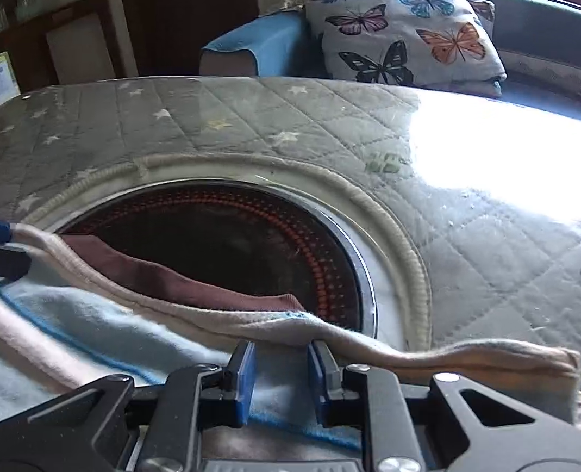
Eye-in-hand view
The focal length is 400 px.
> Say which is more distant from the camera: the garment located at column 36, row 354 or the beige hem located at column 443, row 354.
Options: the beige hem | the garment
the garment
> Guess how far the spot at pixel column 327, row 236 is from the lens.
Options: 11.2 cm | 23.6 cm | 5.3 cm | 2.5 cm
23.6 cm
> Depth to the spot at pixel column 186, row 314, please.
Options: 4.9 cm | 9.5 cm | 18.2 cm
18.2 cm
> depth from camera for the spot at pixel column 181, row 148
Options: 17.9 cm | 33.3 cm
33.3 cm
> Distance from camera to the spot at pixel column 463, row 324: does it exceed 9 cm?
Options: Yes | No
Yes
